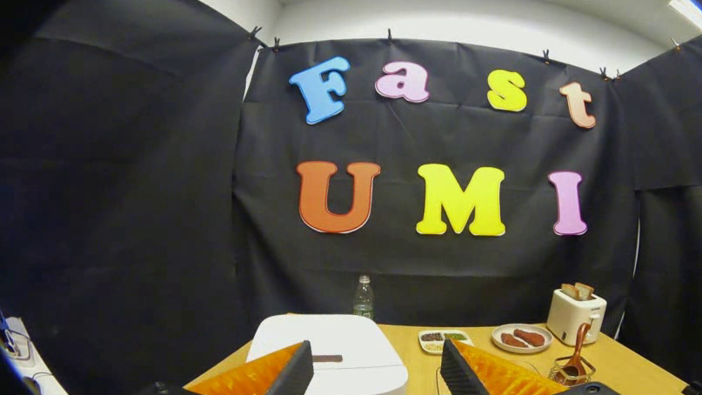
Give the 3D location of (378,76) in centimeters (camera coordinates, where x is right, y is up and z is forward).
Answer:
(10.0, 58.2, 107.0)

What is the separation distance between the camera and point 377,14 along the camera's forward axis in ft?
4.536

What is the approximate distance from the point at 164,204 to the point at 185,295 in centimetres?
34.5

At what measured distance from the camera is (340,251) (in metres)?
1.000

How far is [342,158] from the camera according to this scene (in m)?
1.058

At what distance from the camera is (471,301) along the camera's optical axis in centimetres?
89.2

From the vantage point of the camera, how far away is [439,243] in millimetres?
957

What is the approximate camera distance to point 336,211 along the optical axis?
40.50 inches

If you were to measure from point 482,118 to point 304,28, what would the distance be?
131.1 centimetres

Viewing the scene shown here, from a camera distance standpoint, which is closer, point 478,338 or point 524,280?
point 478,338

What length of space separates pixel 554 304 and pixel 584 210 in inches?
19.56

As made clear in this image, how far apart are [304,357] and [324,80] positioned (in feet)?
3.882

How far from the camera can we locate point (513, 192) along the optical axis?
3.068 feet

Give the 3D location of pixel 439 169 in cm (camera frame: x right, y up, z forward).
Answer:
(33.0, 12.5, 100.0)

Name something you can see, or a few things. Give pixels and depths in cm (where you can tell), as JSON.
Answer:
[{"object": "small divided snack tray", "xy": [437, 338], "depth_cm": 69.7}, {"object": "clear plastic bottle", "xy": [364, 297]}, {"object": "small wire chopstick holder", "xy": [572, 372]}]

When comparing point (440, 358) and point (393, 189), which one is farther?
point (393, 189)

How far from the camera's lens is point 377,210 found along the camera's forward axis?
1011mm

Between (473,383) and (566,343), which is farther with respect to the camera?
(566,343)
